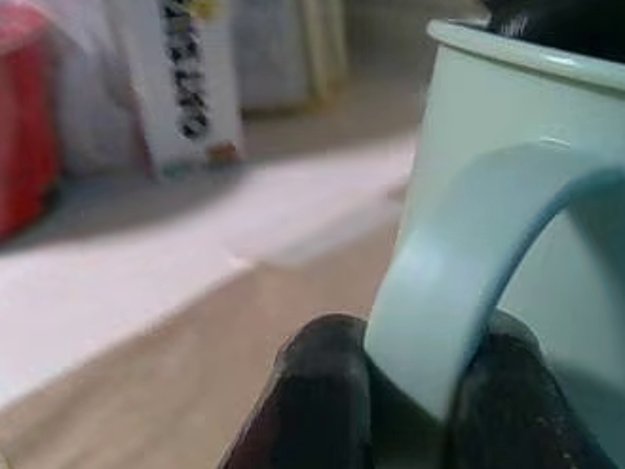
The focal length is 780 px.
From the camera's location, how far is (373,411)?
0.084 metres

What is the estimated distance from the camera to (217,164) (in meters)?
0.381

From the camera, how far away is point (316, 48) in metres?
0.425

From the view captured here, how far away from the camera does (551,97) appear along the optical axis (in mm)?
107

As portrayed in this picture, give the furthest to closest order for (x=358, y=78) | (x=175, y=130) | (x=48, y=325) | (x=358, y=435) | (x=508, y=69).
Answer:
(x=358, y=78)
(x=175, y=130)
(x=48, y=325)
(x=508, y=69)
(x=358, y=435)

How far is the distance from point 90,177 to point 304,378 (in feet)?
1.067

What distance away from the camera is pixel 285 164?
0.382m

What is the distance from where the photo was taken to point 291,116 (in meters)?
0.437

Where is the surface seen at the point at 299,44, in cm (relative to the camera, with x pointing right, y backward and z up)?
(-0.7, -42.1, 10.1)

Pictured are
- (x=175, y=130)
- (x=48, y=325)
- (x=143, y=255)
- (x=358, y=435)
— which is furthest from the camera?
(x=175, y=130)

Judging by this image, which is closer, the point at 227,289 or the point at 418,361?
the point at 418,361

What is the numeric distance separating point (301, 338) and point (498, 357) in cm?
2.2

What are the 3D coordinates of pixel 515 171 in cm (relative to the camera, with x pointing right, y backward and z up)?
(2.6, -9.7, 0.8)

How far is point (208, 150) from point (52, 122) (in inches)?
2.80

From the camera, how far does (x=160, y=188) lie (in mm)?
370

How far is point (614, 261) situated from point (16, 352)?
0.216 meters

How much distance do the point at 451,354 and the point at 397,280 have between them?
0.035 feet

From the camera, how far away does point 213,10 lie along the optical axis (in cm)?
34.4

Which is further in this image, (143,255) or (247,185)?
(247,185)

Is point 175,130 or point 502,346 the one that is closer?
point 502,346

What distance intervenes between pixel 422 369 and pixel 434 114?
0.068 metres

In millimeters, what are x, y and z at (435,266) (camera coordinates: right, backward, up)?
(14, -85, -4)

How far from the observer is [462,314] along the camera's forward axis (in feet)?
0.264
